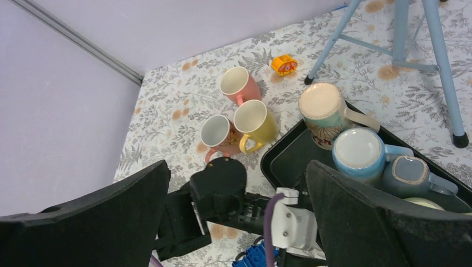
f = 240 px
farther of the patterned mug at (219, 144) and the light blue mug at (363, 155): the patterned mug
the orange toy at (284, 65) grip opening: 56 millimeters
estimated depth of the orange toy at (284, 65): 611 millimeters
